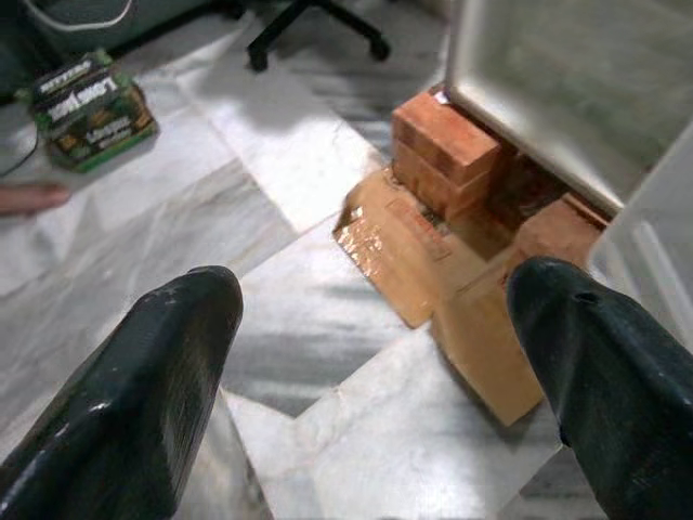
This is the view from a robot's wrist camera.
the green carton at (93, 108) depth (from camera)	1.032 m
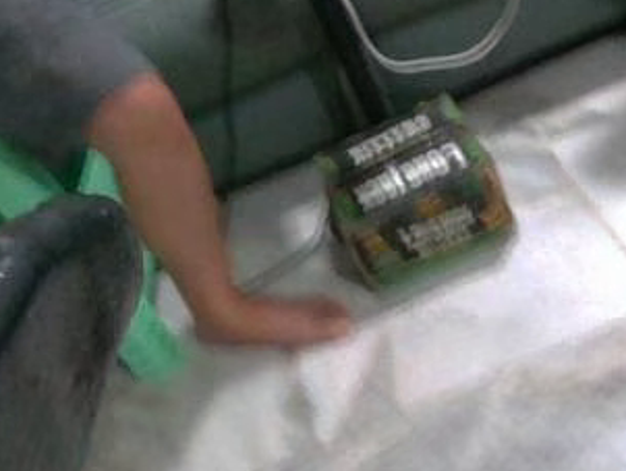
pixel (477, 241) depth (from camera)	1.223 m
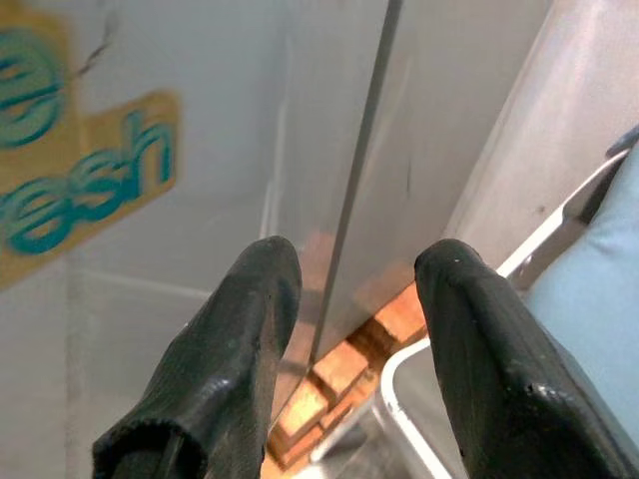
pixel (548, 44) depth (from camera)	0.636 m
